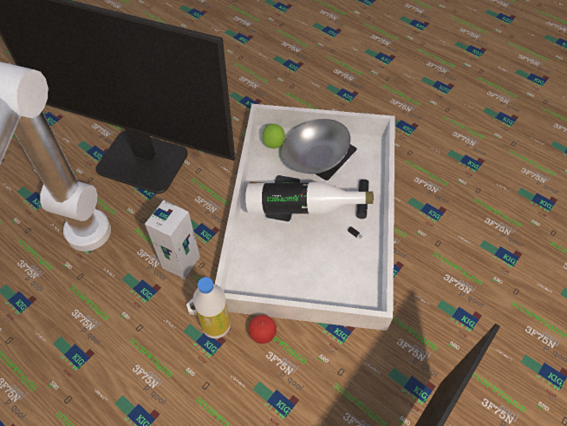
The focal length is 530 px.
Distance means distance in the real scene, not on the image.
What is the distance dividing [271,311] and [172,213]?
31.5 cm

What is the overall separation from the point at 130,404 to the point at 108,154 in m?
0.70

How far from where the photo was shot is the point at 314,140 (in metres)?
1.50

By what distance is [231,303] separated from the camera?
119.2 centimetres

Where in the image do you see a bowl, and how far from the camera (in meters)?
(316, 146), 1.496 meters

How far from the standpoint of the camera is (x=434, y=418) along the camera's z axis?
78.9cm

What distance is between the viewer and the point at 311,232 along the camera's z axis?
4.453 ft

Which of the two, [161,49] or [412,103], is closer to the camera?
[161,49]

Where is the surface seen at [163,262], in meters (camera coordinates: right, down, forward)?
(-0.288, 0.119, 1.261)

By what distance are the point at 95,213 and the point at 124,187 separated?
0.398 ft

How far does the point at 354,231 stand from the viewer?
4.414 feet

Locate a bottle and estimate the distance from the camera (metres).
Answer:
[300, 198], 1.253 metres

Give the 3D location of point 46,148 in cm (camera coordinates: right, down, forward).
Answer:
(-47.3, -12.8, 104.8)

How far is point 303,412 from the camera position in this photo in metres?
1.11

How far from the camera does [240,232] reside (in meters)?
1.35

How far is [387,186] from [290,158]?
0.906 feet

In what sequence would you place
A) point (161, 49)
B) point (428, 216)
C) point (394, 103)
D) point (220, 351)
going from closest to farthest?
1. point (161, 49)
2. point (220, 351)
3. point (428, 216)
4. point (394, 103)

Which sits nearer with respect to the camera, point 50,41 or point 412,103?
point 50,41

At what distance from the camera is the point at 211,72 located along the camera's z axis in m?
1.09

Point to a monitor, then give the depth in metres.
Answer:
(121, 78), 1.211 metres
